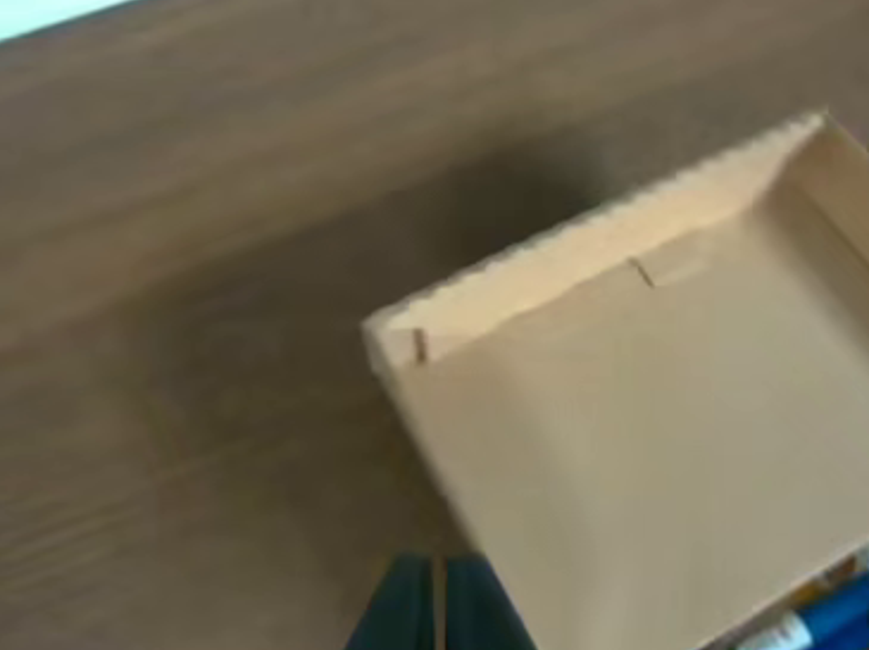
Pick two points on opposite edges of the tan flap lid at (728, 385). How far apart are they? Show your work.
Actual span ≈ 14.4 cm
Opposite edges: (617, 202), (834, 558)
Span in pixels = √((834 − 617)² + (558 − 202)²) = 417 px
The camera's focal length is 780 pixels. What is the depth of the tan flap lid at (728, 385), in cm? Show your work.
Depth = focal length × actual span ÷ span in pixels = 780 × 14.4 ÷ 417 = 26.9 cm
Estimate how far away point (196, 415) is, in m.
0.348
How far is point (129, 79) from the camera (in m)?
0.385
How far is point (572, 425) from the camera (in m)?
0.281
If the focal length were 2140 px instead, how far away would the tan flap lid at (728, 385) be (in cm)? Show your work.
Depth = focal length × actual span ÷ span in pixels = 2140 × 14.4 ÷ 417 = 73.9 cm
